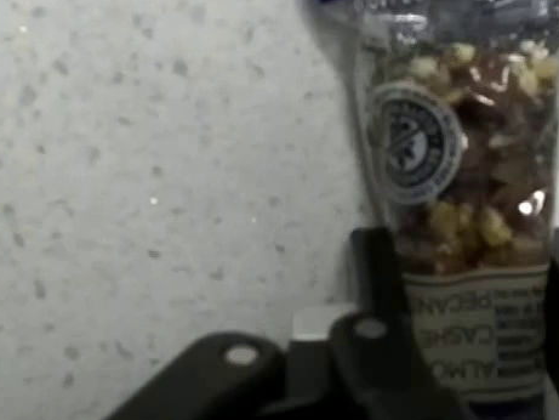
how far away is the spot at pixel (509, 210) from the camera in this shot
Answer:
About 14.9 cm
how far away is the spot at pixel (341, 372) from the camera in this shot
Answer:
About 11.6 cm
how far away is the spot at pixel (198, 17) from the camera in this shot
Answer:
About 16.3 cm
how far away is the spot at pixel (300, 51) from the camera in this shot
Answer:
About 16.4 cm
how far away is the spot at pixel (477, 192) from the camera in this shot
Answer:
About 14.8 cm
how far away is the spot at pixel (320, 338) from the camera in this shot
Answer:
About 13.5 cm
